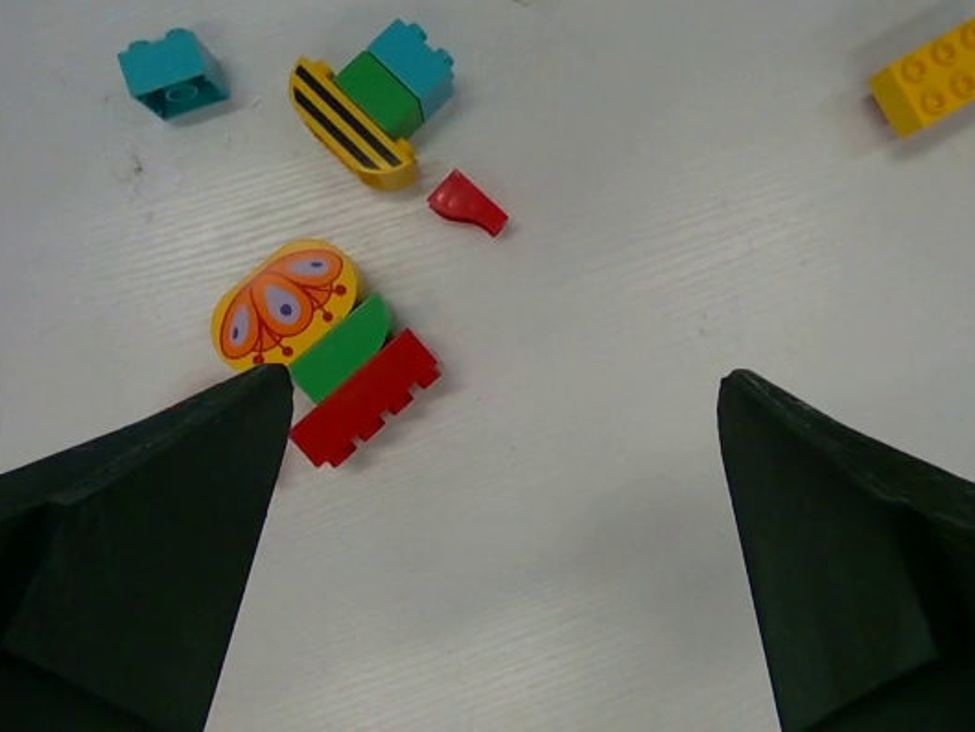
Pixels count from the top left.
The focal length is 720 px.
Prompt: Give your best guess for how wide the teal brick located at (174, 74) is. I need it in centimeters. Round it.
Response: 4 centimeters

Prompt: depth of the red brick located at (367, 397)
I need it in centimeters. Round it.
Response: 29 centimeters

